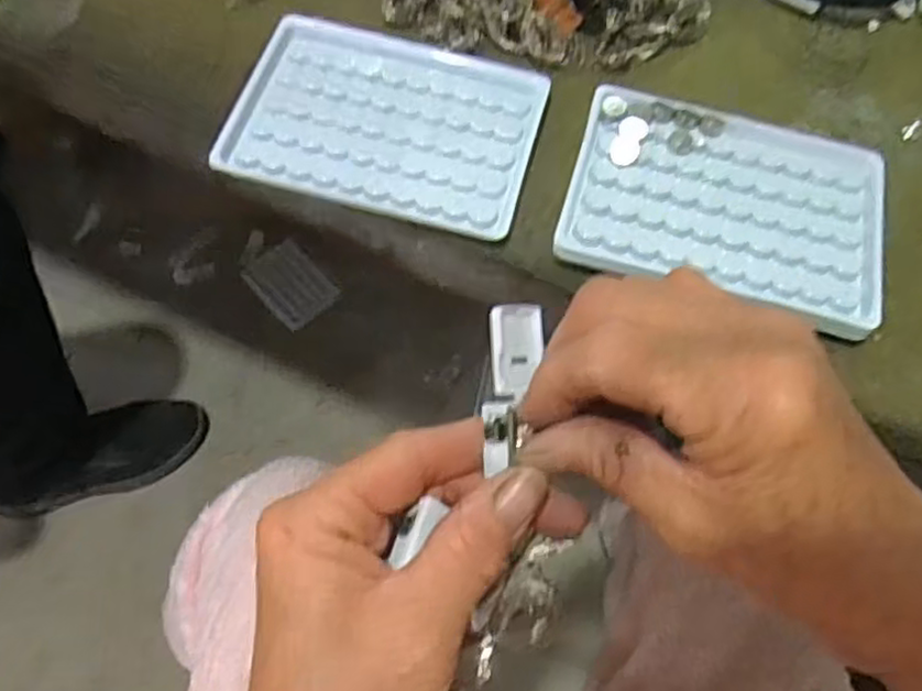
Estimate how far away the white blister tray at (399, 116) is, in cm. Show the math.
Opposite edges: (243, 88), (528, 161)
Physical size: about 13.3 cm
Apparent size = sqrt((528 - 243)^2 + (161 - 88)^2) = 294 px
Focal length: about 780 px
Distance = focal length * physical size / apparent size = 780 * 13.3 / 294 = 35.3 cm
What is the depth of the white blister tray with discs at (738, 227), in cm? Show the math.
Opposite edges: (574, 166), (884, 252)
Physical size: about 13.6 cm
Apparent size = sqrt((884 - 574)^2 + (252 - 166)^2) = 322 px
Distance = focal length * physical size / apparent size = 780 * 13.6 / 322 = 32.9 cm
